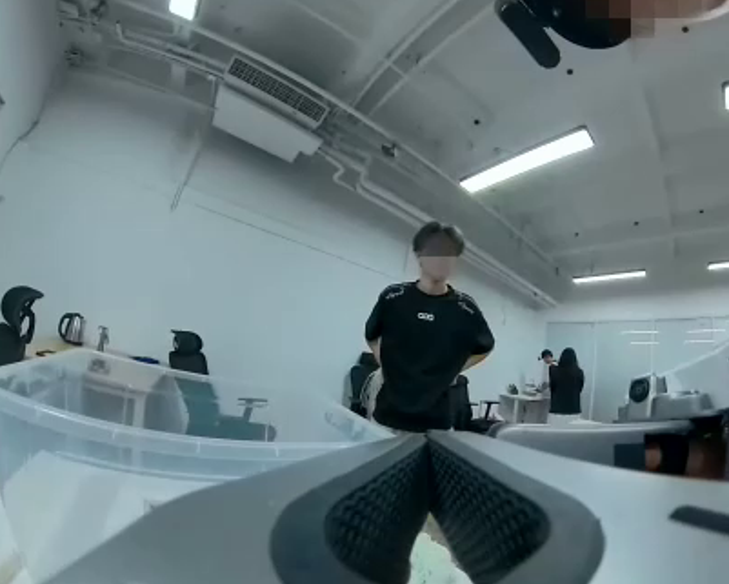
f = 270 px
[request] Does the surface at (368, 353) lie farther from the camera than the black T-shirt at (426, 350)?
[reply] yes
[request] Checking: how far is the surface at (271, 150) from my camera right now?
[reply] approximately 8.4 feet
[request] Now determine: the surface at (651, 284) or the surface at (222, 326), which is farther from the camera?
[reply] the surface at (651, 284)
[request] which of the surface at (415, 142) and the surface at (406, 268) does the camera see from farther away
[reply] the surface at (406, 268)
